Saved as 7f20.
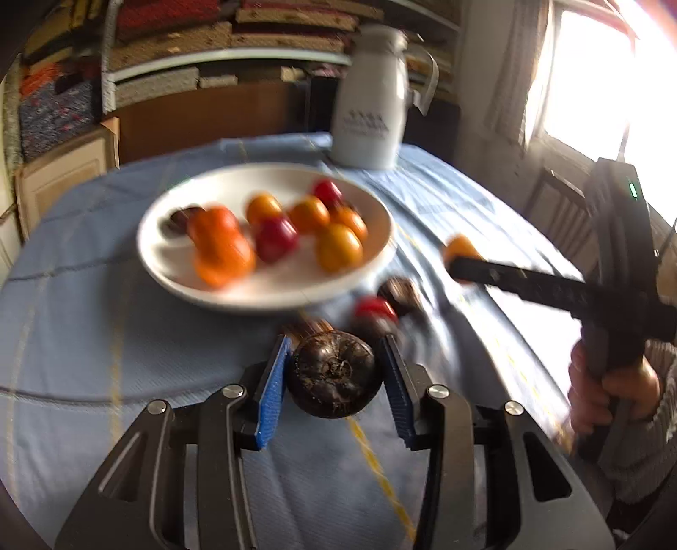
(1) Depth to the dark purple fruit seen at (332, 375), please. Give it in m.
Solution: 0.102 meters
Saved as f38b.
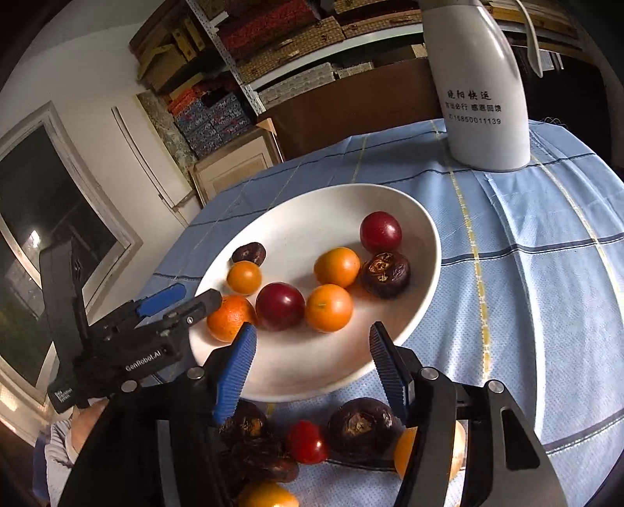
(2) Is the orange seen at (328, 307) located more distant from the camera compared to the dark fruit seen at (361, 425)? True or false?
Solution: true
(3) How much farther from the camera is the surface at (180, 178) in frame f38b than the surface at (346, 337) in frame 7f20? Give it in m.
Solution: 1.191 meters
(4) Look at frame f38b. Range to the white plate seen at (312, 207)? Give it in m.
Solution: 0.304 meters
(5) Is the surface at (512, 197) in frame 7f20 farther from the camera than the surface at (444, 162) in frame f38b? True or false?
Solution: true
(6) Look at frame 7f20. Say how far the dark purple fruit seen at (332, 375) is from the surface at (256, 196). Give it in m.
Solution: 0.204 meters
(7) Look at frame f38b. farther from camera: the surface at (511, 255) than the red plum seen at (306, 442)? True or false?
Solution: true
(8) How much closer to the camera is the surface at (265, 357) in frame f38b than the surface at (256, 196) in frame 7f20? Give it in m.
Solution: 0.054 meters
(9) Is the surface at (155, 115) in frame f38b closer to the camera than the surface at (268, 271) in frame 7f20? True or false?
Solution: false
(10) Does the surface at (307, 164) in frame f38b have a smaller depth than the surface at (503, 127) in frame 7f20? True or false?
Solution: true
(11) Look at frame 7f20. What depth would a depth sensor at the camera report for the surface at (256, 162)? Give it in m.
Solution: 0.444 meters
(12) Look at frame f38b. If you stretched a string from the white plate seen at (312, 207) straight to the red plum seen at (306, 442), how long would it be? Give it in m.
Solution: 0.262 meters
